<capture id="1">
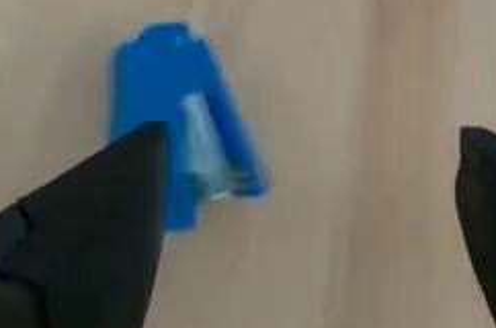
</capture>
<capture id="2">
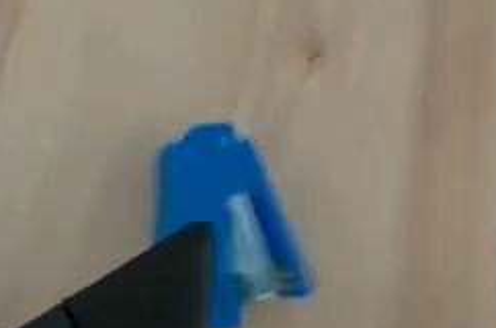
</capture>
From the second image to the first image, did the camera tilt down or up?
down
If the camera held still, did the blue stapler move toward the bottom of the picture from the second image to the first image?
no
